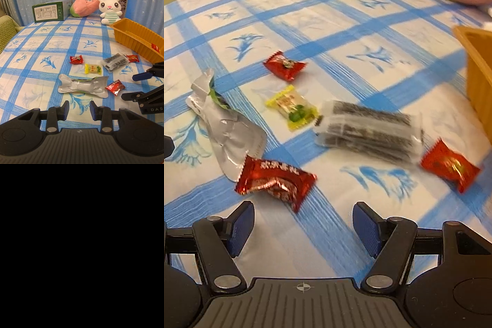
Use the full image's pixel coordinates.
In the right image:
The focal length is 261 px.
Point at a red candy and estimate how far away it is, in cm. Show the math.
Location: (276, 181)
Edges: (241, 172), (308, 193)
Span in pixels = sqrt((308 - 241)^2 + (193 - 172)^2) = 70 px
Real span: about 5.0 cm
Depth = focal length * real span / span in pixels = 261 * 5.0 / 70 = 18.6 cm
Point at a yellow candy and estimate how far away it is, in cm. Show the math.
Location: (292, 108)
Edges: (284, 117), (303, 97)
Span in pixels = sqrt((303 - 284)^2 + (117 - 97)^2) = 28 px
Real span: about 2.4 cm
Depth = focal length * real span / span in pixels = 261 * 2.4 / 28 = 22.4 cm
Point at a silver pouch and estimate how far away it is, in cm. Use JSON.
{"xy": [226, 131], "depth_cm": 20.2}
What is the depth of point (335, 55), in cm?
28.6
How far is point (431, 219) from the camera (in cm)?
16.8
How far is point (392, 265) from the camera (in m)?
0.064
